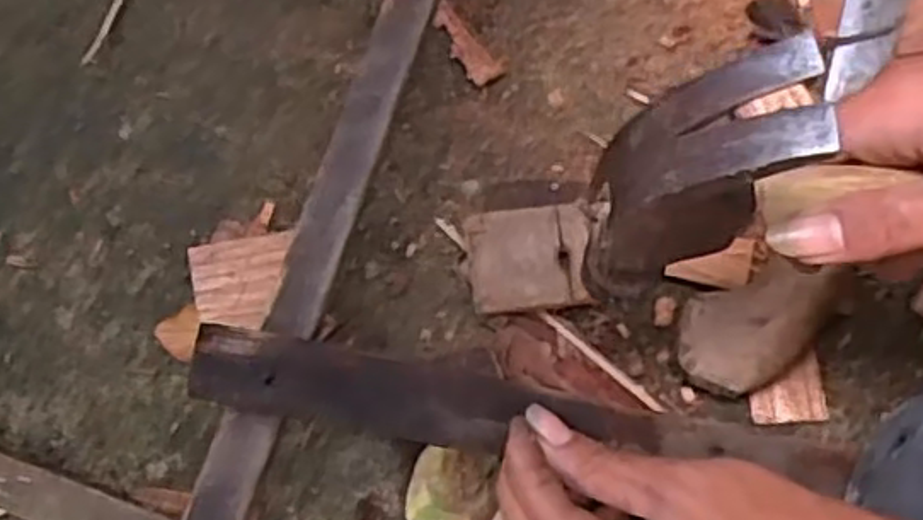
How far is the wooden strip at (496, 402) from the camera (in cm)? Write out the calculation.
Opposite edges: (190, 364), (852, 466)
Physical size ≈ 26.6 cm
Size in pixels = √((852 − 190)² + (466 − 364)²) = 670 px
Focal length ≈ 1010 px
Distance = focal length × physical size / size in pixels = 1010 × 26.6 / 670 = 40.1 cm
